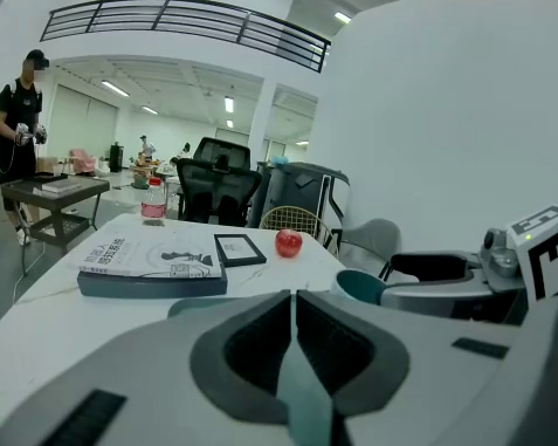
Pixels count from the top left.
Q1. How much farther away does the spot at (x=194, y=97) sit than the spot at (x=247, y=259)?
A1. 3.24 metres.

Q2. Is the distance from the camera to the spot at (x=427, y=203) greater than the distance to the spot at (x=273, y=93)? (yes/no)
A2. No.

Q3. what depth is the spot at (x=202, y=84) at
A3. 2.95 metres.

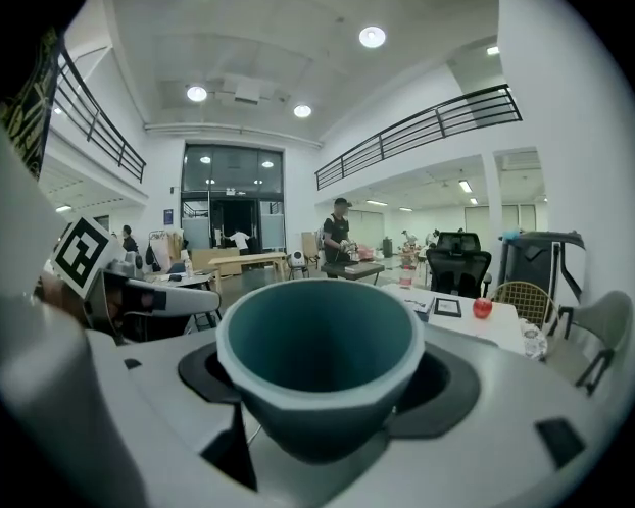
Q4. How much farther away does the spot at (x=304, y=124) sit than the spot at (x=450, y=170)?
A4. 2.11 metres.

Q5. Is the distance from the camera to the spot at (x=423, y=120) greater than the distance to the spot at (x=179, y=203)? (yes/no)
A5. No.

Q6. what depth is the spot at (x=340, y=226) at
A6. 2.25 metres.

